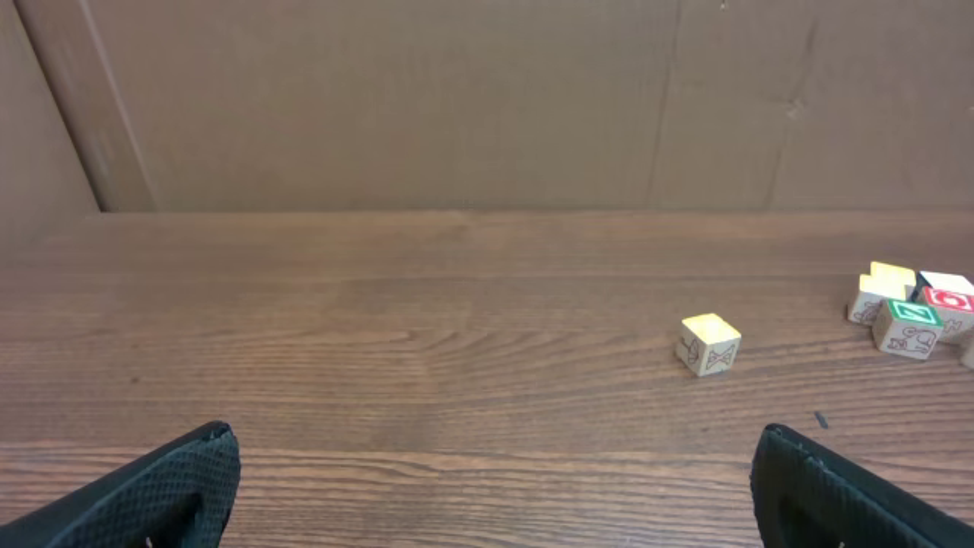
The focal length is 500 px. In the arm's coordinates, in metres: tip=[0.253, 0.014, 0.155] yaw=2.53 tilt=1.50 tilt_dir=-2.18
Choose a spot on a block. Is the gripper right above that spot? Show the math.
Block: at (708, 344)
Where the gripper would land: below the image
Offset right in the image ≈ 0.150 m
Offset up in the image ≈ 0.206 m
Image right, in the arm's axes = (cos(yaw), sin(yaw)) = (cos(2.53), sin(2.53)) = (-0.819, 0.574)
Image up, in the arm's axes = (-sin(yaw), cos(yaw)) = (-0.574, -0.819)
Move = offset right × image right + offset up × image up = 0.150 × (-0.819, 0.574) + 0.206 × (-0.574, -0.819) = (-0.241, -0.083) m
New position = tip + move = (0.253, 0.014) + (-0.241, -0.083) = (0.012, -0.069) m
Length of the move = √((-0.241)² + (-0.083)²) = 0.255 m
Lined up (within 0.02 m)? 0.255 ≥ 0.02, so no
